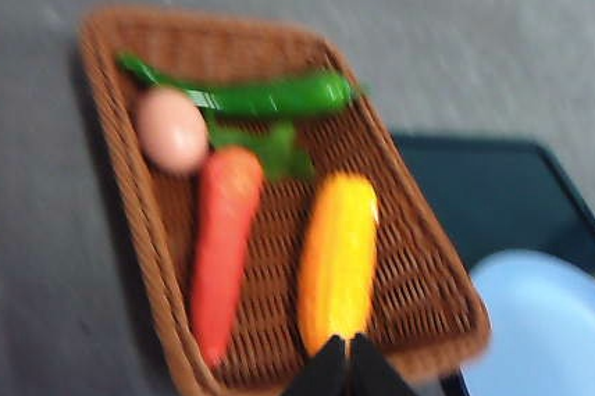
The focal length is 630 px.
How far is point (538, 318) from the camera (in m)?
0.50
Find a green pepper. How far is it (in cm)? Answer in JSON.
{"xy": [257, 95], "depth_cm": 45.5}
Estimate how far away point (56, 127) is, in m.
0.42
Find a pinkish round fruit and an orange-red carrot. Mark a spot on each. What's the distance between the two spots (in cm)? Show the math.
Pinkish round fruit: at (171, 129), depth ≈ 39.3 cm
Orange-red carrot: at (223, 243), depth ≈ 36.6 cm
Gap in the image plane ≈ 7.8 cm
Depth gap = 39.3 − 36.6 = 2.7 cm
Distance = √(gap in the image plane² + depth gap²) = √(7.8² + 2.7²) = 8.3 cm
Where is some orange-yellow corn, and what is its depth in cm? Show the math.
Pixel: (338, 261)
Edges: (299, 262), (376, 264)
Apparent size = √((376 − 299)² + (264 − 262)²) = 77 px
Real size ≈ 4.8 cm
Depth = focal length × real size / apparent size = 630 × 4.8 / 77 = 39.3 cm
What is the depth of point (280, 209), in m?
0.44
